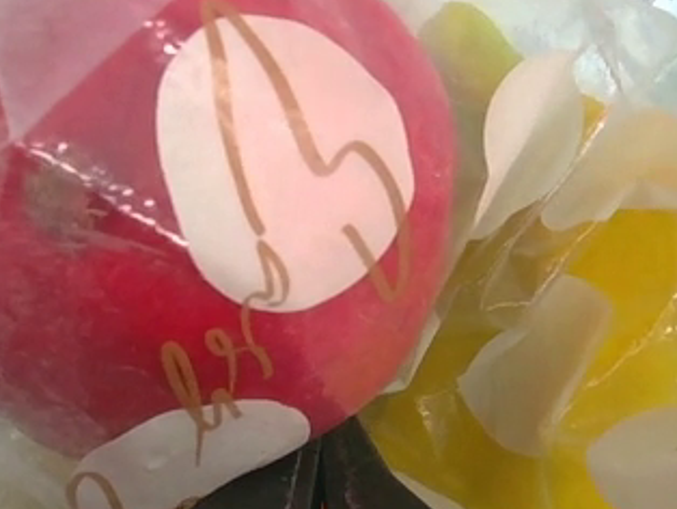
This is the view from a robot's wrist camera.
* **the surface at (91, 348) z-depth:** 8.4 cm
* **the surface at (154, 147) to the surface at (104, 425) dist:** 3.1 cm
* **depth reading for the surface at (279, 479):** 10.2 cm
* **the surface at (274, 475) → the surface at (91, 348) length:** 3.1 cm
